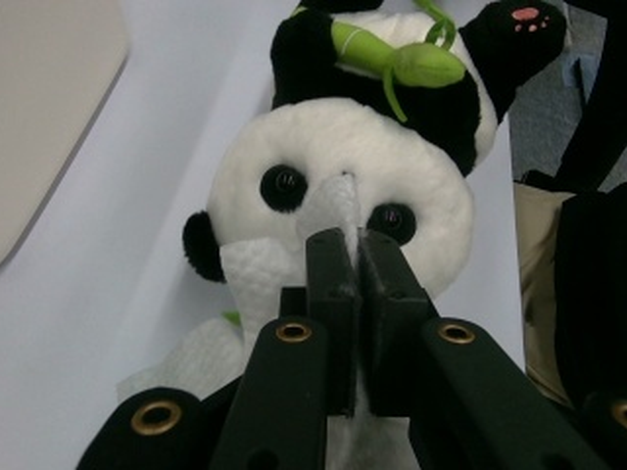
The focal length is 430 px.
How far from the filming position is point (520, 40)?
214 millimetres

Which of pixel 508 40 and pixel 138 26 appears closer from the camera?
pixel 508 40

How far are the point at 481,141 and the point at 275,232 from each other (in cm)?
12.5

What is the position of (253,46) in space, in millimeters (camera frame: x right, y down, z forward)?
(-53, -169, 378)

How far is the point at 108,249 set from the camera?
0.920ft

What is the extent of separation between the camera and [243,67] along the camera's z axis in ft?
1.20

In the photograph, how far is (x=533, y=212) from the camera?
1.495ft

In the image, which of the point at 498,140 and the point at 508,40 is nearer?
the point at 508,40

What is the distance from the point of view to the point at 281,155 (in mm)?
198

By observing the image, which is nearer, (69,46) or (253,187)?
(253,187)

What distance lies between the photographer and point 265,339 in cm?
7.0

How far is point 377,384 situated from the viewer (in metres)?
0.08

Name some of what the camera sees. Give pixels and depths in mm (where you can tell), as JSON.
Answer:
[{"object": "pale tabletop", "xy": [42, 343], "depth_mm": 250}, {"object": "white tissue", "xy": [257, 281]}, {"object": "plush panda", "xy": [339, 181]}]

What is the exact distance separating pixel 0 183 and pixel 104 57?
0.443 feet

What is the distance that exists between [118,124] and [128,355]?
181mm

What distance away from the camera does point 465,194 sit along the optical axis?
20.9 centimetres

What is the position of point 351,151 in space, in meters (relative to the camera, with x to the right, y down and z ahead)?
(0.017, -0.037, 0.189)

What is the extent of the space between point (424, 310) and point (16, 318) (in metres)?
0.27
